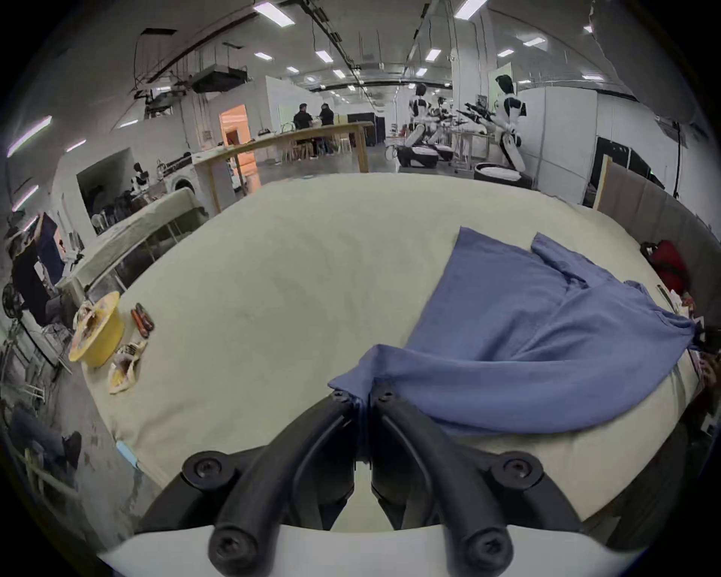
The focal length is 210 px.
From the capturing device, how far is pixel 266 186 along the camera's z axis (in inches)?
37.98

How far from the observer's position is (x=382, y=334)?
0.23m

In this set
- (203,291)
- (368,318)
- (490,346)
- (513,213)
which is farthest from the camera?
(513,213)

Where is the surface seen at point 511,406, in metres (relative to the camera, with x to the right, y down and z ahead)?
(0.116, 0.090, 0.121)

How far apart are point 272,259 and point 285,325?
0.18m

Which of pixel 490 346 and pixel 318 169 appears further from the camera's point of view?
pixel 318 169

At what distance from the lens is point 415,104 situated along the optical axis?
8.099 ft

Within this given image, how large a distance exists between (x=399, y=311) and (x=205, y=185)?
2.46 m

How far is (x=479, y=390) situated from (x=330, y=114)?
6.37 metres

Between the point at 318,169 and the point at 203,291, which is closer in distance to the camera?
the point at 203,291

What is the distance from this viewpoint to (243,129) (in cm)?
486.8

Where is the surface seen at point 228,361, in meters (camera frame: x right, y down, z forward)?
(-0.156, 0.086, 0.213)

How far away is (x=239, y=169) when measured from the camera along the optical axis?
2085mm

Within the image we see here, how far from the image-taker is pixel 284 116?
5070 mm

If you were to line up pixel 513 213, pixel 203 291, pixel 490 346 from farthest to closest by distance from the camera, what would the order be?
1. pixel 513 213
2. pixel 203 291
3. pixel 490 346

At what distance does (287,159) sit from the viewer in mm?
5474

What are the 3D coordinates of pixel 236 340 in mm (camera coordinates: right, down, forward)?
(-158, 65, 237)

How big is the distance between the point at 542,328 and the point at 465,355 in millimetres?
110

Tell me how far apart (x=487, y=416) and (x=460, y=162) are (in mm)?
4805

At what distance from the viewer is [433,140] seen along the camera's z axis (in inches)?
148.02

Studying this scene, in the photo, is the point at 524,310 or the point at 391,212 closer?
the point at 524,310

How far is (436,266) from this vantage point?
31.9 cm

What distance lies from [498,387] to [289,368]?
0.20 m
